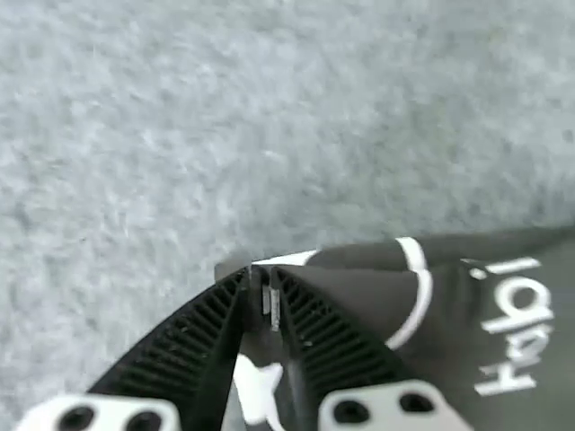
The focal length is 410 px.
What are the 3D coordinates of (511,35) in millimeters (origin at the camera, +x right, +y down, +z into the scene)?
(74, -56, 129)

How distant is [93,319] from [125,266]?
20 millimetres

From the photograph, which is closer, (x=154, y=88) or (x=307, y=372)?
(x=307, y=372)

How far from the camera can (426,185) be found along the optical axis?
0.440 ft

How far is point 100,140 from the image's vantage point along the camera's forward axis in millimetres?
131

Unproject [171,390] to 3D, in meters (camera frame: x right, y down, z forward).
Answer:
(-0.021, 0.035, 0.081)

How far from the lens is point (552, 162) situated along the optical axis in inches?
5.32

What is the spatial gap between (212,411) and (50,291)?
0.250ft

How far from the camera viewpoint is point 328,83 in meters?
0.130

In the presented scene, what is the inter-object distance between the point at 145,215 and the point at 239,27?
0.219ft

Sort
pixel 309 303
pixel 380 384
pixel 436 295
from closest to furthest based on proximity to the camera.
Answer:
pixel 380 384 → pixel 309 303 → pixel 436 295

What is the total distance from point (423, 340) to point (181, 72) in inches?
4.56

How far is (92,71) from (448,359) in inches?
5.77

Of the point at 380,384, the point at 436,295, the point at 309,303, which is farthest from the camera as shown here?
the point at 436,295

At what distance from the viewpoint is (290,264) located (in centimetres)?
13.1

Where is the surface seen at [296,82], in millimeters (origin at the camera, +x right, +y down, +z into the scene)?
(6, -41, 130)

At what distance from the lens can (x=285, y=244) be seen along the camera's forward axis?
136mm

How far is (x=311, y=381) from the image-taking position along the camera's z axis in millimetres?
83

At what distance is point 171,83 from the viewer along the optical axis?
0.130 metres

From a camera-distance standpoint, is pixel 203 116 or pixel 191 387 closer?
pixel 191 387

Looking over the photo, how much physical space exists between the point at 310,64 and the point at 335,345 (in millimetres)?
85

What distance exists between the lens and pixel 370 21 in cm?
12.8

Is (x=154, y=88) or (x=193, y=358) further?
(x=154, y=88)
